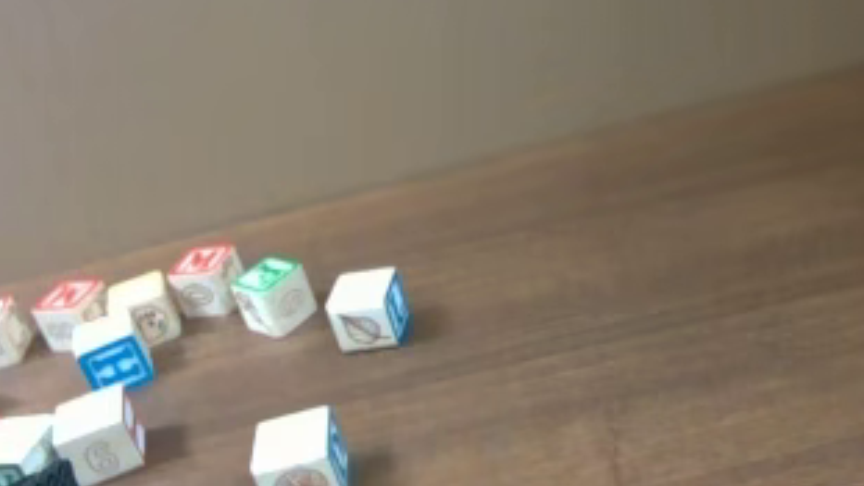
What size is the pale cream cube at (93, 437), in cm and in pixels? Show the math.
Physical span ~ 3.6 cm
Edge pixels: (56, 452), (136, 422)
Span in pixels = sqrt((136 - 56)**2 + (452 - 422)**2) = 85 px
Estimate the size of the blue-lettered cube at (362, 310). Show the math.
Physical span ~ 3.8 cm
Edge pixels: (330, 316), (407, 304)
Span in pixels = sqrt((407 - 330)**2 + (316 - 304)**2) = 78 px
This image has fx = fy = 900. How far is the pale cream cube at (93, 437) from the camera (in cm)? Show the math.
Distance = focal length * physical span / span in pixels = 900 * 3.6 / 85 = 38.1 cm
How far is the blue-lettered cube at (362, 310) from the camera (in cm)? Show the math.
Distance = focal length * physical span / span in pixels = 900 * 3.8 / 78 = 43.8 cm
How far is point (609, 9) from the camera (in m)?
0.606
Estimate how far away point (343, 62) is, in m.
0.594
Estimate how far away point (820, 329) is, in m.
0.396
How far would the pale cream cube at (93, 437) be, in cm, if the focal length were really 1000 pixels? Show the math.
Distance = focal length * physical span / span in pixels = 1000 * 3.6 / 85 = 42.4 cm
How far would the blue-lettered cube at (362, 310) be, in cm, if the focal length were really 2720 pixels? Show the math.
Distance = focal length * physical span / span in pixels = 2720 * 3.8 / 78 = 132.5 cm
